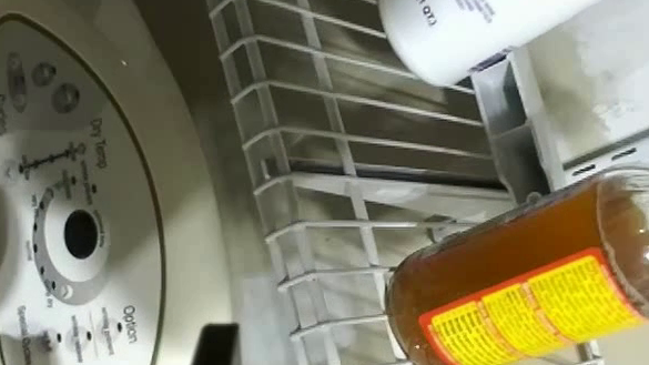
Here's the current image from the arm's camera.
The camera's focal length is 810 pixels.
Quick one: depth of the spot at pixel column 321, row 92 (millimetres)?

450 millimetres.

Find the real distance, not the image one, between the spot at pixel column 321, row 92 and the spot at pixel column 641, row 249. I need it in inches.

7.5 inches.

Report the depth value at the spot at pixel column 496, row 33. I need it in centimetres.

48.1 centimetres.

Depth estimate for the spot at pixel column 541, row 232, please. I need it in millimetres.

356 millimetres.

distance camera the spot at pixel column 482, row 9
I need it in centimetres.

47.3 centimetres.

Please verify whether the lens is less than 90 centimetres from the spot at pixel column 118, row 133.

Yes.

